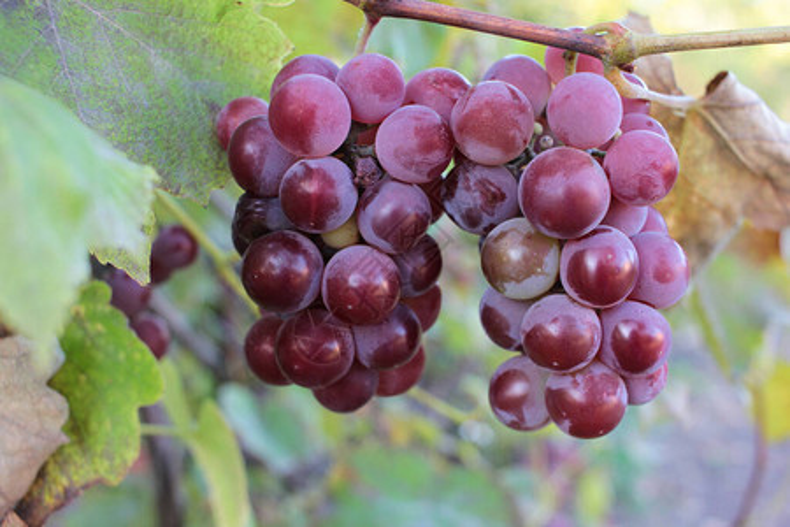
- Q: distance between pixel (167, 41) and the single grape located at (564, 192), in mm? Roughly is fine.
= 96
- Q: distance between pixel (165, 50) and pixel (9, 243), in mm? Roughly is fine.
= 99
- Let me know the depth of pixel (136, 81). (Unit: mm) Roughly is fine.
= 242
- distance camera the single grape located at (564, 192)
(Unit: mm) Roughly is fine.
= 215
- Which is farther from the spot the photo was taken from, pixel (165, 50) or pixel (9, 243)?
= pixel (165, 50)
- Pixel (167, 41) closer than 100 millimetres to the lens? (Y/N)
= N
